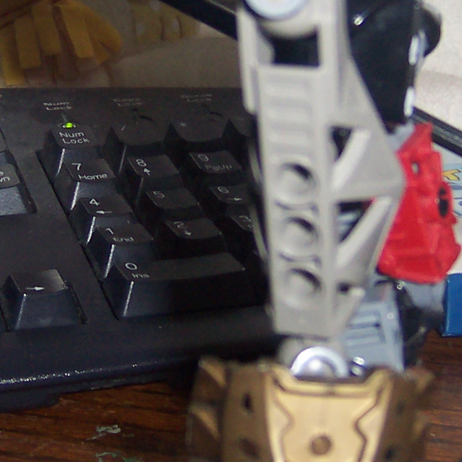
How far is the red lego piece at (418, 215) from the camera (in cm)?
24.1
